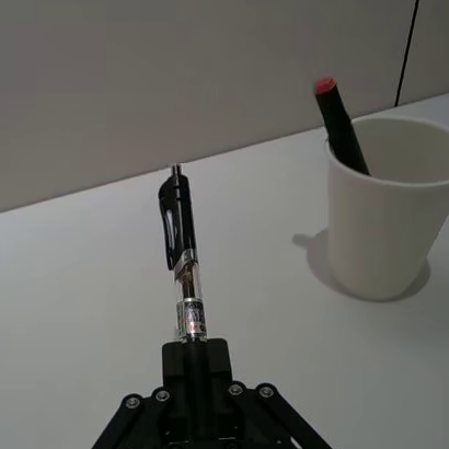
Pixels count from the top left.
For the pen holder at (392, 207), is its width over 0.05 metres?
Yes.

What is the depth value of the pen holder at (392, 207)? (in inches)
9.7 inches.

